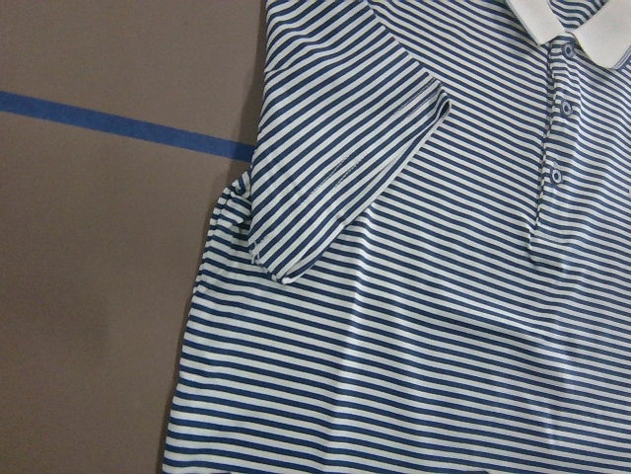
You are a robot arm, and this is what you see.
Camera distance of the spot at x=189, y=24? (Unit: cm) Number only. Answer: 25.2
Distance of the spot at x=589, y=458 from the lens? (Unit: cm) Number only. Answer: 30.6
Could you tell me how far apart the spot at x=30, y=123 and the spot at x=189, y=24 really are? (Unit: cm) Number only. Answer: 9.8
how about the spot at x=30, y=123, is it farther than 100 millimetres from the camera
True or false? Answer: True
